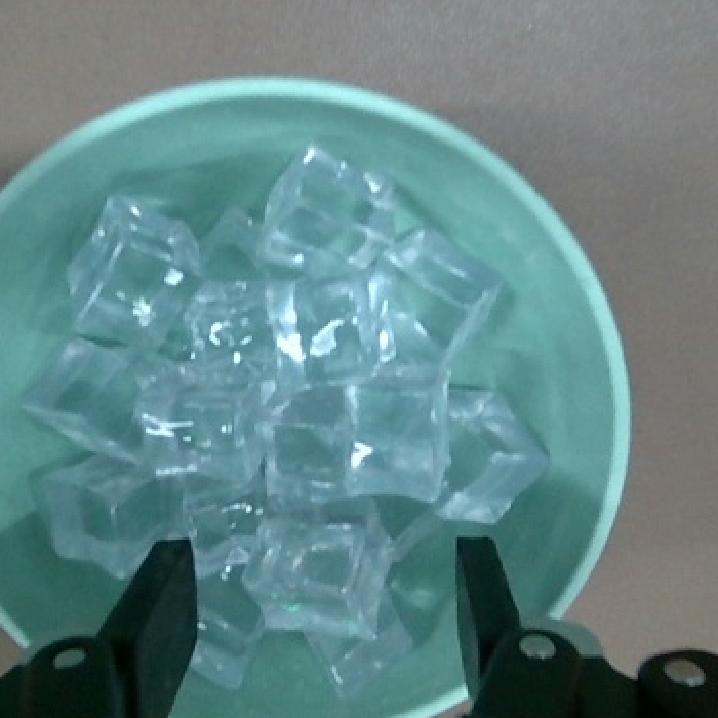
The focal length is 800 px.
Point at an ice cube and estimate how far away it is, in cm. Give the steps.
Pixel: (109, 505)
Edge pixels: (53, 536), (179, 494)
Size in the image = sqrt((179 - 53)^2 + (536 - 494)^2) = 133 px
True size ≈ 2.8 cm
Depth = focal length * true size / size in the image = 800 * 2.8 / 133 = 16.8 cm
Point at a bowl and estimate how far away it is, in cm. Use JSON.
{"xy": [204, 146], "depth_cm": 15.3}
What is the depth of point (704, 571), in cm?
21.4
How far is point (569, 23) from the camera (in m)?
0.184
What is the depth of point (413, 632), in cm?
16.8
